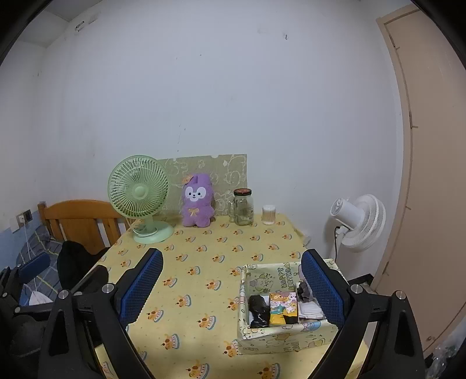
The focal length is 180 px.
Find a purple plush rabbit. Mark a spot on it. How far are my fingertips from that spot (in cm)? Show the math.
Where the fingertips would meet: pixel (233, 250), depth ≈ 12.9 cm
Purple plush rabbit: pixel (198, 205), depth ≈ 72.4 cm
Ahead = object depth - fingertip depth = 72.4 - 12.9 = 59.5 cm
Right of the fingertips ≈ -13.8 cm
Down from the fingertips ≈ -1.6 cm
Total distance = √(ahead² + right² + down²) = √(59.5² + (-13.8)² + (-1.6)²) = 61.1 cm
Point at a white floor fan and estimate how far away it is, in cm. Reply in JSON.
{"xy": [358, 222], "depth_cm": 67.4}
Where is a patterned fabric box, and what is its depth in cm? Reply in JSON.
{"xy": [285, 332], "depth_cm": 19.1}
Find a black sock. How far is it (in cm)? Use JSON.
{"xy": [258, 309], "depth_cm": 28.4}
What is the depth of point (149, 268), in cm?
8.8
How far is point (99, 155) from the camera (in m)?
0.732
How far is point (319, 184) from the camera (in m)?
0.823
